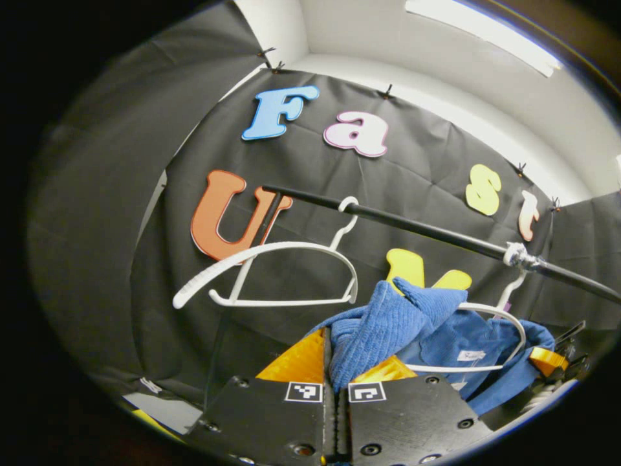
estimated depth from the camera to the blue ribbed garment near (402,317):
4.1 in
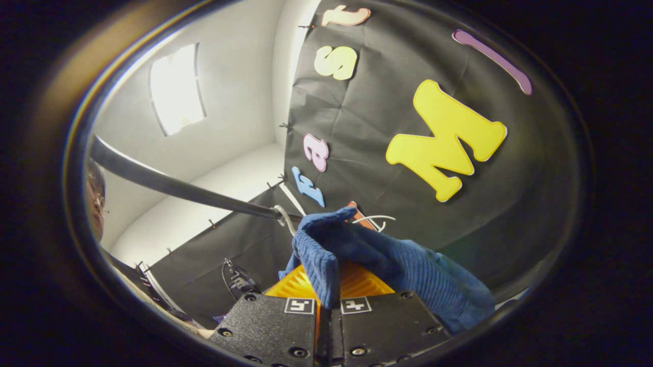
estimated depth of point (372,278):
3.5 in
